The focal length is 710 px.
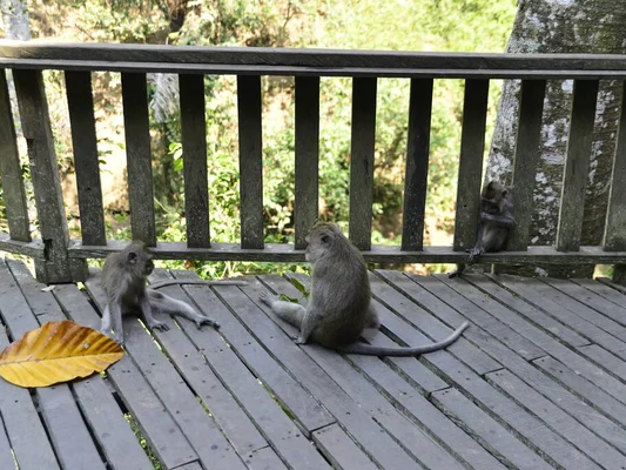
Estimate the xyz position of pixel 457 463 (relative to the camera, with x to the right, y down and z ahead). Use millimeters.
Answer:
(569, 901, 2786)

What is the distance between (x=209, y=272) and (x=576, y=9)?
3945mm

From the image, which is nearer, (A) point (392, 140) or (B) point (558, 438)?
(B) point (558, 438)

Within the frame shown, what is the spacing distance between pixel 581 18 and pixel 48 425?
420cm

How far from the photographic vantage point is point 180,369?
3351 millimetres

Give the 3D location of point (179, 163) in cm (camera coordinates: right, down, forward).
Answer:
(-118, -63, 622)

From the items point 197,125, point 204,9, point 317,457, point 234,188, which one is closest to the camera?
point 317,457

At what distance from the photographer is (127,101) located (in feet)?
12.6

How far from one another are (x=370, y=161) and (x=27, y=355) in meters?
2.06

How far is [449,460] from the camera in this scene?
2.80m

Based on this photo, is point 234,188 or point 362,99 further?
point 234,188

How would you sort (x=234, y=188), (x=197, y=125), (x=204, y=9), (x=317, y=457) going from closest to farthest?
(x=317, y=457)
(x=197, y=125)
(x=234, y=188)
(x=204, y=9)

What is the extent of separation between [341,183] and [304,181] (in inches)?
284

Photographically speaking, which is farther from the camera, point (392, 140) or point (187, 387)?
point (392, 140)

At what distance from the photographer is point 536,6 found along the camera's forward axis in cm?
498

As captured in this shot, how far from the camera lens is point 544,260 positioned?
4.24m

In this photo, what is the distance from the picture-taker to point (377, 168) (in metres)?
12.5

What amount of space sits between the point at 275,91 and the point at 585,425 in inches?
403

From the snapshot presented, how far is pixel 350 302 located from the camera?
3410 mm

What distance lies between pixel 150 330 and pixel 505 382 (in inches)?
71.1

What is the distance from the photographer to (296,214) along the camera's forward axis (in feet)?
13.5

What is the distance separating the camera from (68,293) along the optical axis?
4040mm

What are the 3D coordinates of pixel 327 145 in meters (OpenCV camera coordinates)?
(0.22, -1.41, 11.07)
